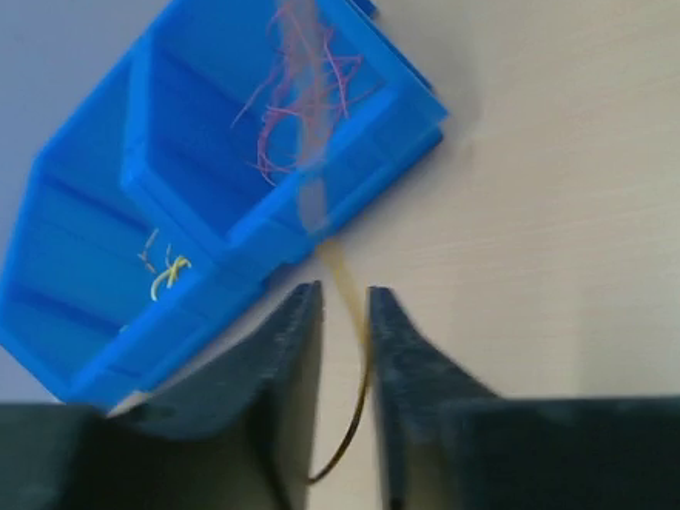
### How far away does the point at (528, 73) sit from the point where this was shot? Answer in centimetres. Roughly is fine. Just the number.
32

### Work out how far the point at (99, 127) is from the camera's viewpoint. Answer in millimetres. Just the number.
516

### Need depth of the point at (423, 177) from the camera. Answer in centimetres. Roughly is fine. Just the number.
34

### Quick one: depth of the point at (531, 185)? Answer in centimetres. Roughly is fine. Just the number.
29

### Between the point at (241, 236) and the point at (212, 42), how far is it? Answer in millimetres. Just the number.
219

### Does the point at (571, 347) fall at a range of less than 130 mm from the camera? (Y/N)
N.

